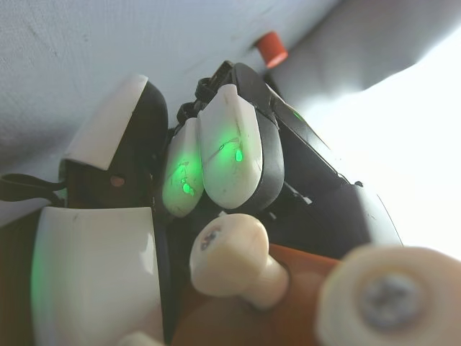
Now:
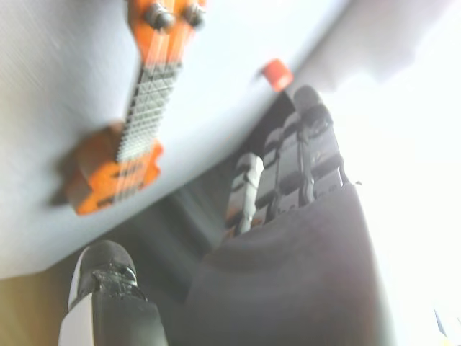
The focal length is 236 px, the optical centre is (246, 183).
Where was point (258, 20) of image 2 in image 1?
out of view
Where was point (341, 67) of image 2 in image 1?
[332, 56]
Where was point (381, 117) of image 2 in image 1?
[361, 114]
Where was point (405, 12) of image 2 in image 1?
[406, 10]
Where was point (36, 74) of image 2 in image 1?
out of view
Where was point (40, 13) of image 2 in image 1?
out of view
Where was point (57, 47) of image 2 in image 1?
out of view
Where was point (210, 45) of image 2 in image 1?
out of view
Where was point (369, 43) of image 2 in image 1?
[365, 36]
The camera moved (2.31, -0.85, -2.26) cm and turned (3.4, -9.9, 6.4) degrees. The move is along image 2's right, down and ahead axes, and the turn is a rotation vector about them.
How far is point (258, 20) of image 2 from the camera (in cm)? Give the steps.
Match in image 1: out of view, so can't triangulate
Depth by eye ≈ 22.7 cm
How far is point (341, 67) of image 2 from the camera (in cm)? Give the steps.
Match in image 1: (332, 56)
Lens distortion: small
Without the rotation = (332, 56) rotated by (-3.4, 9.9, -6.4) degrees = (363, 53)
Parallax in x = 363 − 341 = 22 px
Pixels from centre = 363 − 246 = 117 px
Depth = (focal length × move right − pixels from centre × move ahead) ÷ parallax = (236 × 2.31 − 117 × (-2.26)) ÷ 22 = (545.16 − (-264.42)) ÷ 22 = 809.58 ÷ 22 = 36.8 cm
